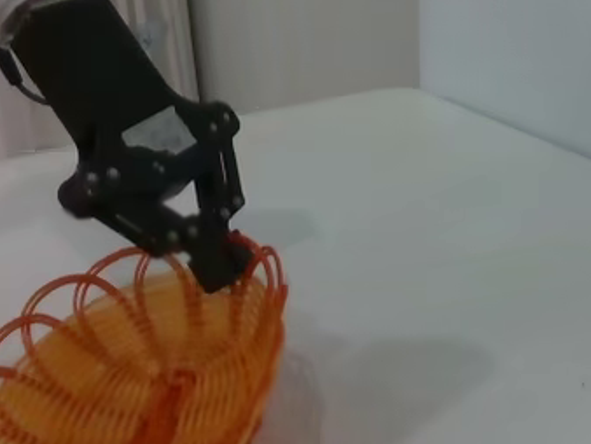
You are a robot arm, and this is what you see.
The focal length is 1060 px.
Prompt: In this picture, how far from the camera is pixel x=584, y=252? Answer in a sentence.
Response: The camera is 554 millimeters from pixel x=584, y=252.

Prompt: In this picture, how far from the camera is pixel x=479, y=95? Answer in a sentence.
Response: The camera is 793 millimeters from pixel x=479, y=95.

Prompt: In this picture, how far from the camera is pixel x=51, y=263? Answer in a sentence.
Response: The camera is 594 millimeters from pixel x=51, y=263.

